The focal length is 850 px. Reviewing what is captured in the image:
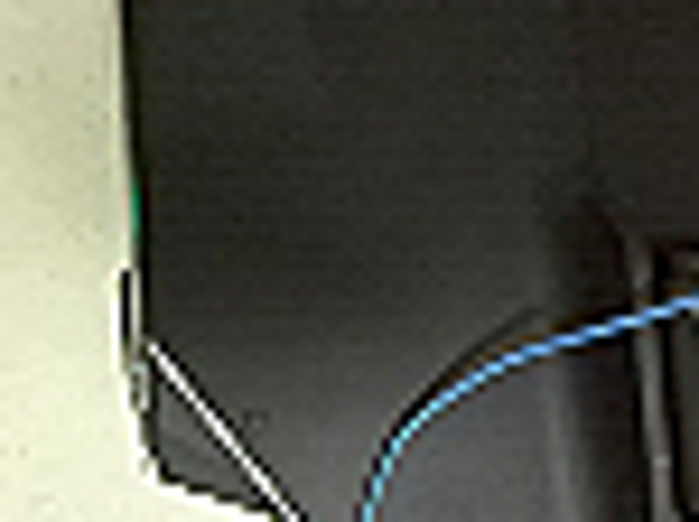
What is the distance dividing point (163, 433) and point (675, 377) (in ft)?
0.771

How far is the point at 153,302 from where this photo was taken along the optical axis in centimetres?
40.7

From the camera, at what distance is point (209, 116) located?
1.368ft

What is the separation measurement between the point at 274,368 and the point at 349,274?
54 mm

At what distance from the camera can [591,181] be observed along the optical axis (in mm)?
410

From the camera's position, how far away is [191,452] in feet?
1.479

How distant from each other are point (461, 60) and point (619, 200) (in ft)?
0.377

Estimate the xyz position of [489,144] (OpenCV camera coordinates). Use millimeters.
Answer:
(70, -58, 416)

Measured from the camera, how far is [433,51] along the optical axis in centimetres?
42.4

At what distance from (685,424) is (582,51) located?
0.719ft

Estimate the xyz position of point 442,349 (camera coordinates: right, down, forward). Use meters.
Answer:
(0.045, 0.042, 0.399)

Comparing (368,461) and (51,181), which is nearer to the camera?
(368,461)

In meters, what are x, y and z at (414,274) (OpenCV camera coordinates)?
(0.032, 0.007, 0.406)

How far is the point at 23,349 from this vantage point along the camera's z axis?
697 millimetres

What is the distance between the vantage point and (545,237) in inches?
15.95

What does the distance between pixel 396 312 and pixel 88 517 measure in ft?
1.324

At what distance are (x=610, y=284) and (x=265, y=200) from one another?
0.168 metres

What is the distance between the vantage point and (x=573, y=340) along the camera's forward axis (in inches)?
14.98

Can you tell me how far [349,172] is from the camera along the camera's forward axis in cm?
41.5

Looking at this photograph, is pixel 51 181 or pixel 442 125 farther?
pixel 51 181
